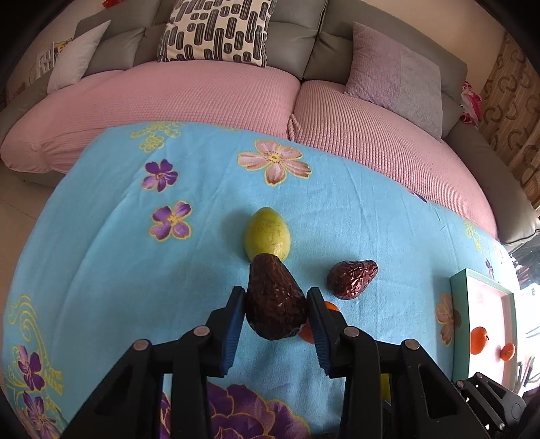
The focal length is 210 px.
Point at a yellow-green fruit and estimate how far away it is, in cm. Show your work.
Pixel: (267, 234)
Edge pixels: (244, 233), (290, 234)
Size in pixels = √((290 − 244)² + (234 − 233)²) = 46 px
True size ≈ 3.8 cm
Depth = focal length × true size / size in pixels = 210 × 3.8 / 46 = 17.3 cm
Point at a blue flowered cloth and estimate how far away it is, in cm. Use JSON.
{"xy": [118, 270], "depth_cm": 13.7}
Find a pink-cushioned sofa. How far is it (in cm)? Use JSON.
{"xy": [203, 98], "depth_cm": 32.2}
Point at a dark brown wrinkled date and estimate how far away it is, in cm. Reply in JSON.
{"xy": [274, 299], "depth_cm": 10.8}
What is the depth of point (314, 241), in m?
0.20
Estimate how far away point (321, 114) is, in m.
0.38
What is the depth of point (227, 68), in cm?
43.1
